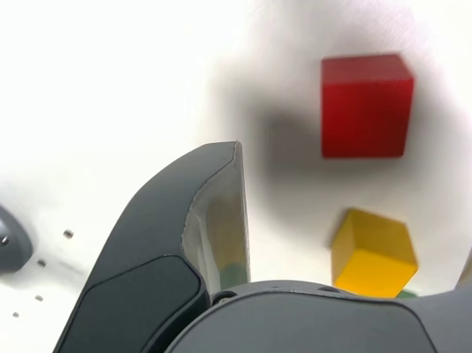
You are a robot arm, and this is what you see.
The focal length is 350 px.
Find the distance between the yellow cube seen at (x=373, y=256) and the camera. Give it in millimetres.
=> Estimated at 207 millimetres.
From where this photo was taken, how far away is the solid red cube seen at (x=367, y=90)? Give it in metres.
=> 0.151 metres.
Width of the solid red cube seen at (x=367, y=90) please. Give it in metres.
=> The solid red cube seen at (x=367, y=90): about 0.038 metres.
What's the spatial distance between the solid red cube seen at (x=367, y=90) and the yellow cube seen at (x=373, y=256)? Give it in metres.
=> It's about 0.105 metres.
